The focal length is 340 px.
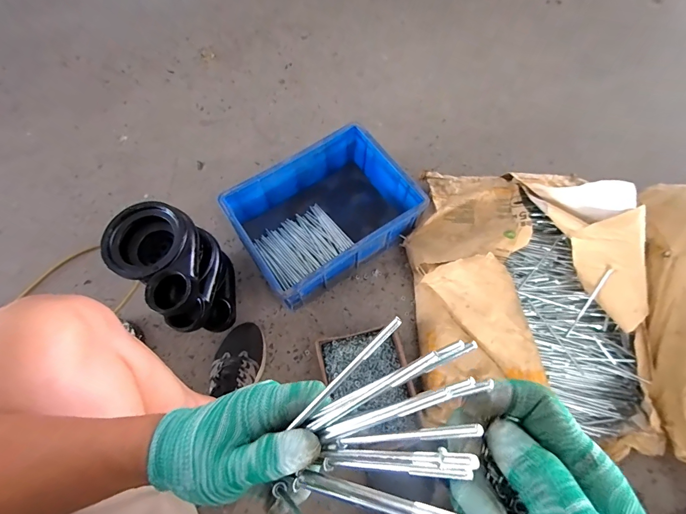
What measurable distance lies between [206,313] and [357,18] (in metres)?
1.054

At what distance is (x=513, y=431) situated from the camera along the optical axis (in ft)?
0.641

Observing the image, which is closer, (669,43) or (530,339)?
(530,339)

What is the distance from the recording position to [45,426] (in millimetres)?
253

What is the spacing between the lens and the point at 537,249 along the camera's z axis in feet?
2.608

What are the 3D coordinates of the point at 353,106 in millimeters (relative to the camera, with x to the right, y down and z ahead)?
(33, -456, 1032)

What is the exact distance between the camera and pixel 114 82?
1027mm

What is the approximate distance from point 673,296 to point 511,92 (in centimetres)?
71.6

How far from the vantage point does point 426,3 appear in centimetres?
112.6

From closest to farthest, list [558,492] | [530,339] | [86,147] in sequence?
1. [558,492]
2. [530,339]
3. [86,147]

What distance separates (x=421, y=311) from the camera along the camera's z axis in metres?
0.780

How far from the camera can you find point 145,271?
1.880ft

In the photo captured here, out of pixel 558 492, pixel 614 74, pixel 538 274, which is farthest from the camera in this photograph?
pixel 614 74

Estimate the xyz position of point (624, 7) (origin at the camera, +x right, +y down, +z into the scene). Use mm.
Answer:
(971, -860, 1174)

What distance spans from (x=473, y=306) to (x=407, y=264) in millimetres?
195

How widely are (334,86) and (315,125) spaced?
15.8 centimetres

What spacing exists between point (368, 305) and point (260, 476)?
0.610 m

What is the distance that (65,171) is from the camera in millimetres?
966

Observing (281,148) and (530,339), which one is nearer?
(530,339)

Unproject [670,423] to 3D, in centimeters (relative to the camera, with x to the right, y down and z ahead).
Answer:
(62.1, 31.7, 64.6)

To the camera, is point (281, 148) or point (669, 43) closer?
point (281, 148)

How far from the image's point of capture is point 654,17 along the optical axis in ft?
3.740

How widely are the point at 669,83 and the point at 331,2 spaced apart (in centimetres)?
111.5
